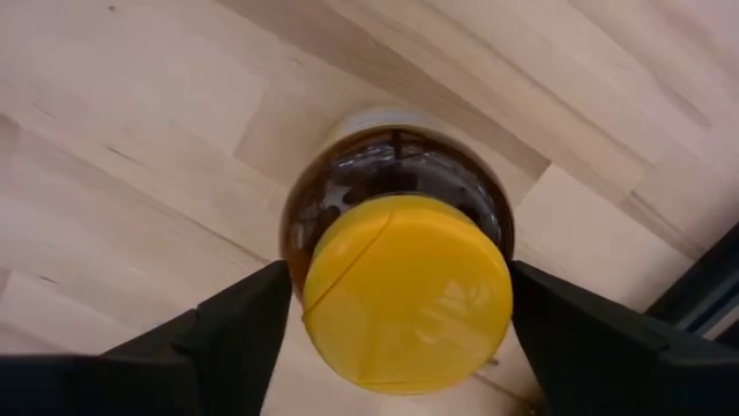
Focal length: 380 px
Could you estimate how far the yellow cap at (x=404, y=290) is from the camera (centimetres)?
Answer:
about 8.0 centimeters
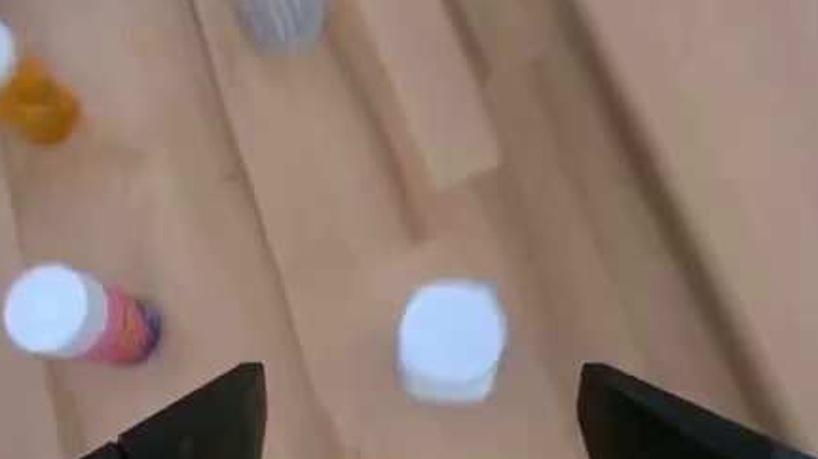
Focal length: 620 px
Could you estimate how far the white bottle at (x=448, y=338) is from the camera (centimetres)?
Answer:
about 23.2 centimeters
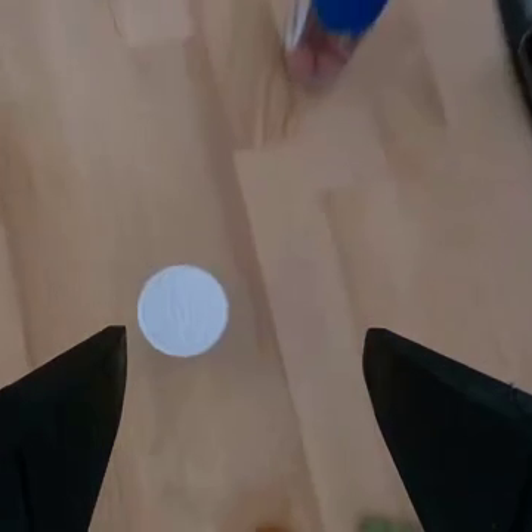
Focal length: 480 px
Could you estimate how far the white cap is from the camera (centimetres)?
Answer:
about 19.9 centimeters
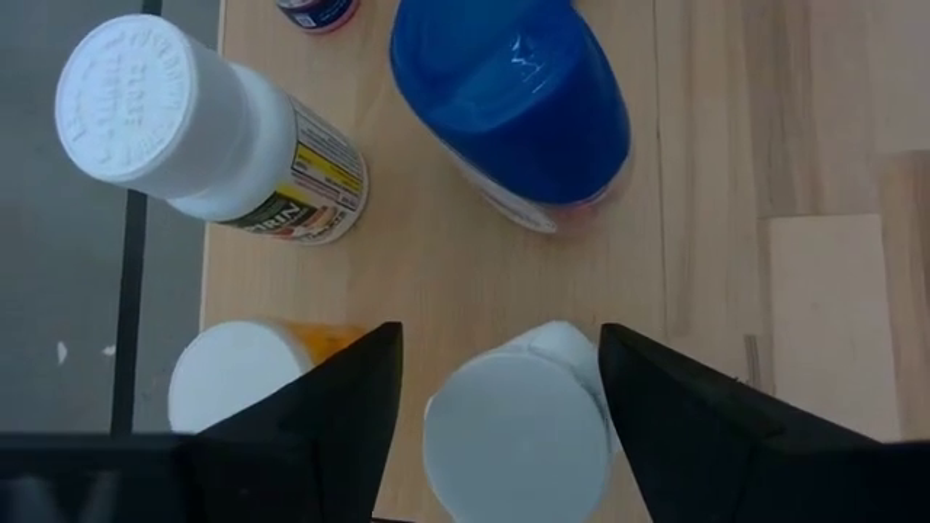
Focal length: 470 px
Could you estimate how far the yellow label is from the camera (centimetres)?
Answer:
about 16.9 centimeters
